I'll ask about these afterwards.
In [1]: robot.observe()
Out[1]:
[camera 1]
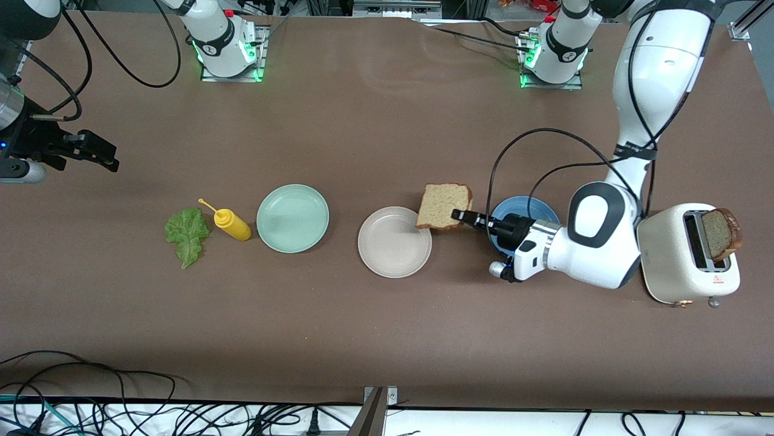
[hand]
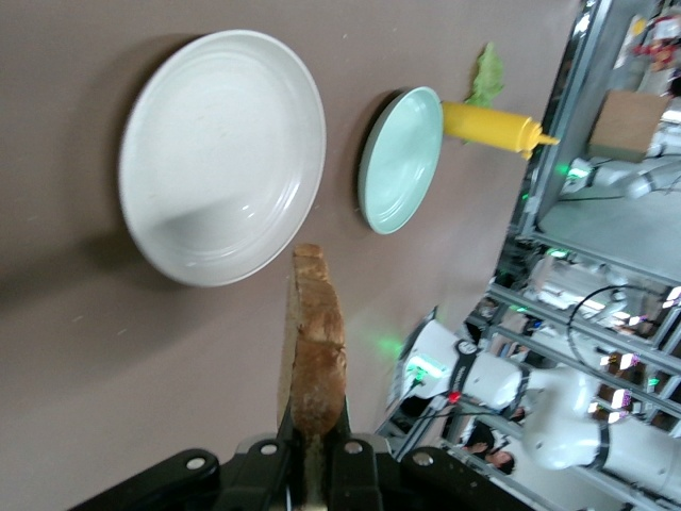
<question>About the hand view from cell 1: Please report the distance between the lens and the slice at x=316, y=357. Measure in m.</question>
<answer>0.138 metres</answer>
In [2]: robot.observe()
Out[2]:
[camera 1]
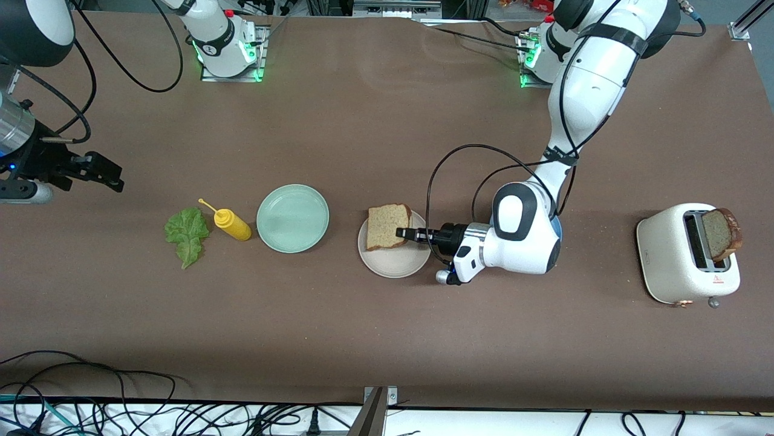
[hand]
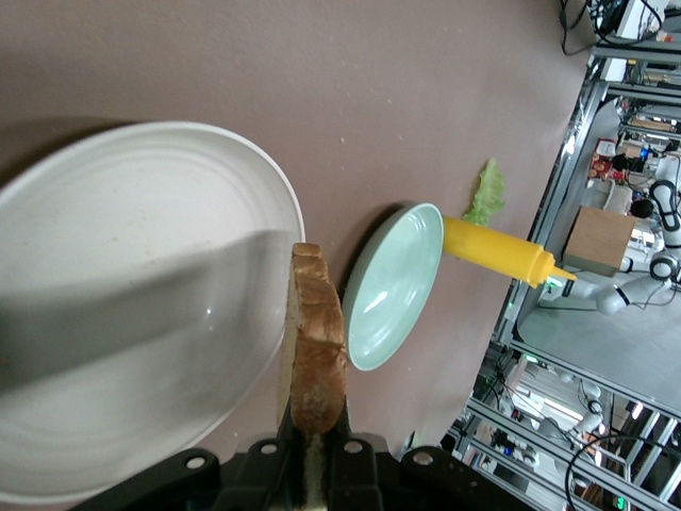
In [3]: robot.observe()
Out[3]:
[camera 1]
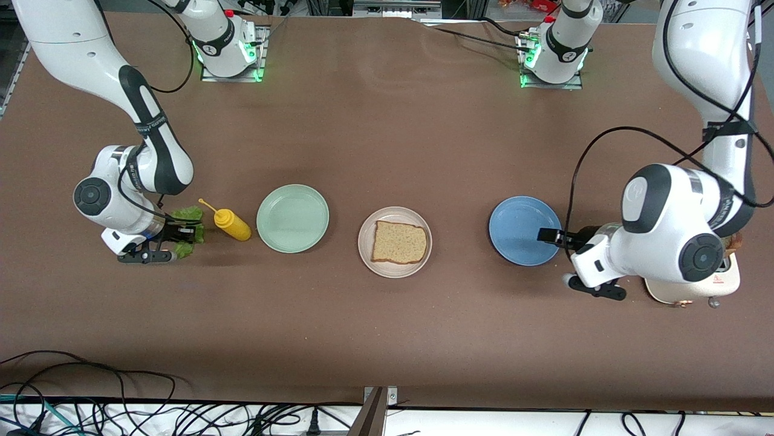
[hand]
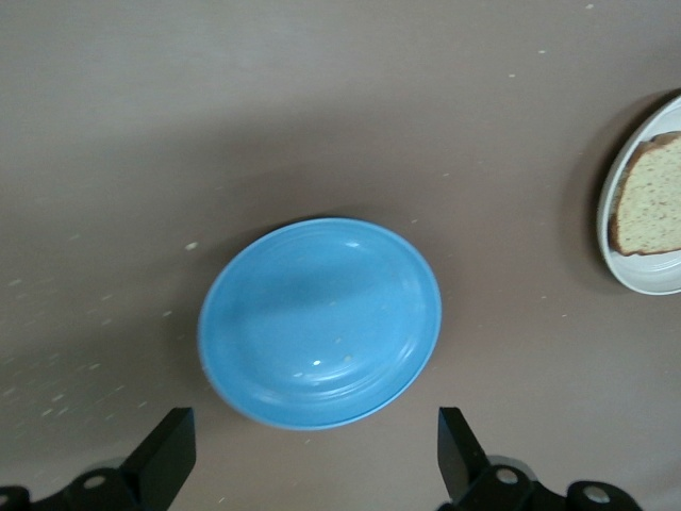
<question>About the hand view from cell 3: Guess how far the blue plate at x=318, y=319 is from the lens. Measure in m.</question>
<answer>0.354 metres</answer>
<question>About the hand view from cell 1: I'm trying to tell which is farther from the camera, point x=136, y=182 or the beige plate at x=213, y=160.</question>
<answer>the beige plate at x=213, y=160</answer>
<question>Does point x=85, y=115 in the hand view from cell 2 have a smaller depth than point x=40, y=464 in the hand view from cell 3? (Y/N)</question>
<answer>Y</answer>
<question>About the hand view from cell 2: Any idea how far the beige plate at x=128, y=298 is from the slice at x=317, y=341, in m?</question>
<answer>0.120 metres</answer>
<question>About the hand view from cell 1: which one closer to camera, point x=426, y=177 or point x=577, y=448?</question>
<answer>point x=426, y=177</answer>
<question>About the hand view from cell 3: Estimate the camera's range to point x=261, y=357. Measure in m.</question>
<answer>0.353 metres</answer>
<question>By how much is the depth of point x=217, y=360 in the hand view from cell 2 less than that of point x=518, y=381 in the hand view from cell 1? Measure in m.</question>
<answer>0.645 metres</answer>
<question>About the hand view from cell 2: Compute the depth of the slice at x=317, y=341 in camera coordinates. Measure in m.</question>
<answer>0.142 metres</answer>
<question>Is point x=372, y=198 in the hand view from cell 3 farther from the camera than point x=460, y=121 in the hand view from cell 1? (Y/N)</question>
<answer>N</answer>
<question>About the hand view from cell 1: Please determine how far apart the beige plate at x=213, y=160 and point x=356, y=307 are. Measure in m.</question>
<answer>0.394 metres</answer>
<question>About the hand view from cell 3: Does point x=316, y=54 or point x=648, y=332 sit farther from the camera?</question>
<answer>point x=648, y=332</answer>
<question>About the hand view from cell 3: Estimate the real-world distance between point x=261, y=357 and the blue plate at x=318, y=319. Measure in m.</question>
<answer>0.059 metres</answer>
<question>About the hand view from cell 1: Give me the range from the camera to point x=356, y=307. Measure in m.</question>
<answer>0.660 metres</answer>
